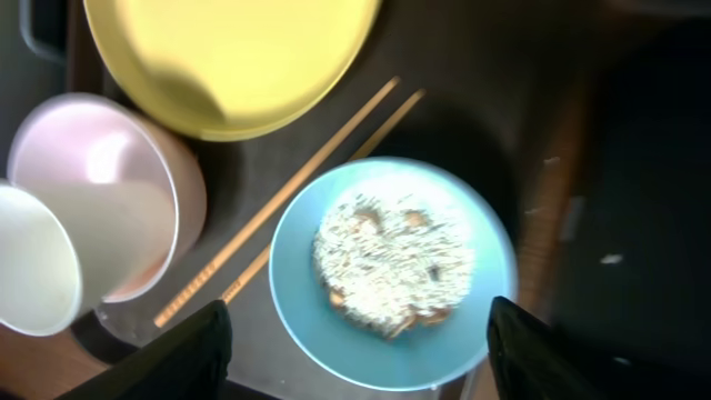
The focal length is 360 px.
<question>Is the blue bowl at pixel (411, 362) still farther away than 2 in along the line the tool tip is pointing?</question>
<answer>yes</answer>
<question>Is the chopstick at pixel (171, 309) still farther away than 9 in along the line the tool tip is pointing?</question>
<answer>no</answer>
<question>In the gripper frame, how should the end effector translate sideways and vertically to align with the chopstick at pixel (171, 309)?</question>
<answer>left 5.3 in, then down 4.5 in</answer>
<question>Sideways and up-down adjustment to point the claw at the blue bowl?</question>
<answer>right 1.3 in, then down 3.7 in</answer>
